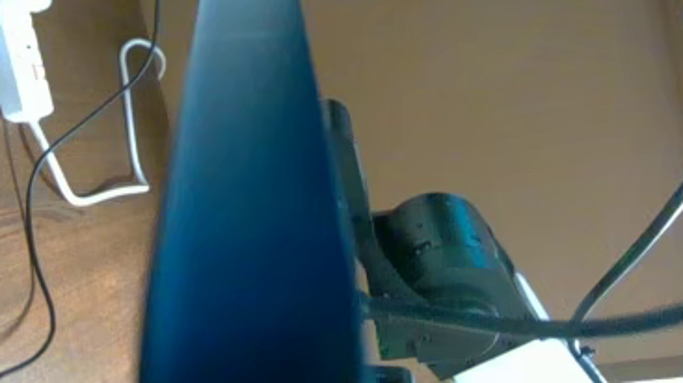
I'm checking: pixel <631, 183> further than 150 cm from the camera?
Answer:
No
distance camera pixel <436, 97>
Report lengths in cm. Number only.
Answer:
95.5
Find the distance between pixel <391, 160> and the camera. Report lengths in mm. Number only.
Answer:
964
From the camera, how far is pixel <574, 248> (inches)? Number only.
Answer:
37.4
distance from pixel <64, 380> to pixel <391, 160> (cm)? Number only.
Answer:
58.4
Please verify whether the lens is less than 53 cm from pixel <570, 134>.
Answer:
No
